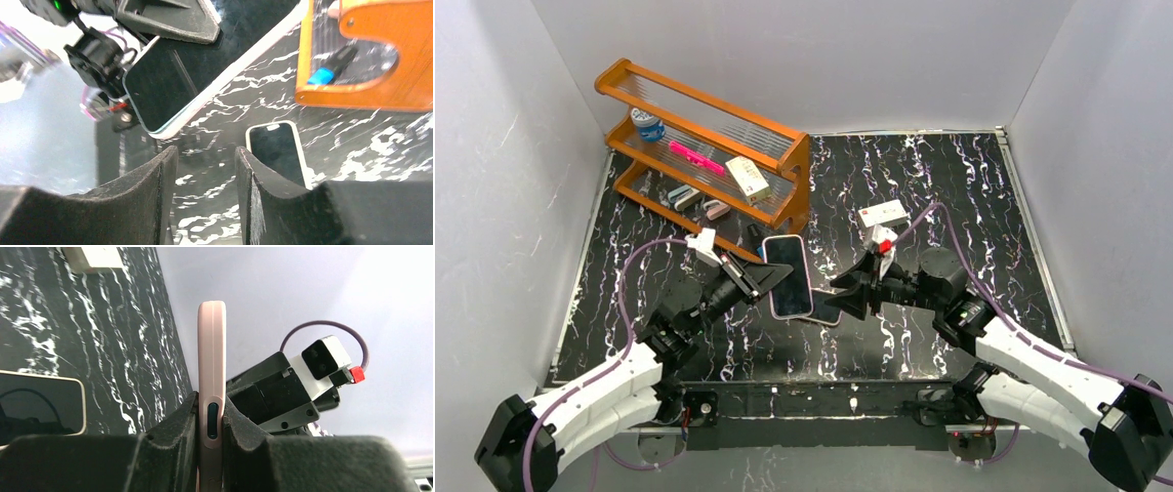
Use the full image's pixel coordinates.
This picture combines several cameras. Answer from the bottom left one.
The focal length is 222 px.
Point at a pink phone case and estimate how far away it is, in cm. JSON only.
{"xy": [212, 359], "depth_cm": 10.2}
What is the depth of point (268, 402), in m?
0.274
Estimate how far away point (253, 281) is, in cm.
71.9
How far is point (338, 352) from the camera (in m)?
0.252
